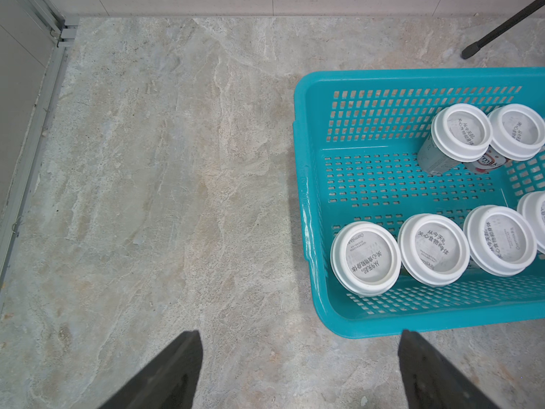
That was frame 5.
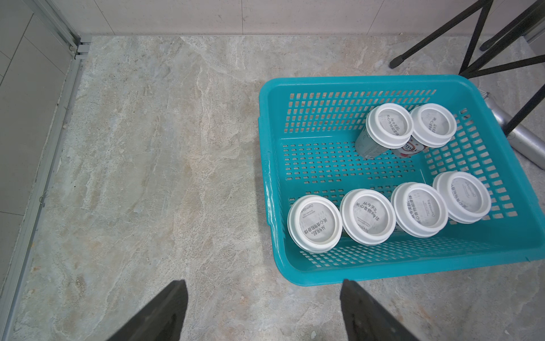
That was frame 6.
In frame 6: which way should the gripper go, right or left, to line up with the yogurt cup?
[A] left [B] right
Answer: [B] right
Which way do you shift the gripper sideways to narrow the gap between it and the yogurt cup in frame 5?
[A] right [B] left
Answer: [A] right
